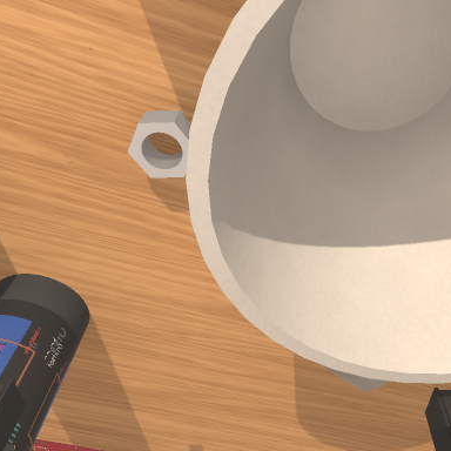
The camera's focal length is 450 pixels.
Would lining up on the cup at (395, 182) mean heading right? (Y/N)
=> Y
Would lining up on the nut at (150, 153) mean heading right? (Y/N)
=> N
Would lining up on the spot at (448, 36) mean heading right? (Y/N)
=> Y
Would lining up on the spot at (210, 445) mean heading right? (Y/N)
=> N
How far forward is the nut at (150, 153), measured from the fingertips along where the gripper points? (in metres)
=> 0.073 metres
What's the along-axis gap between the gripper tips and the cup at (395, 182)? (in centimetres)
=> 4.7 centimetres
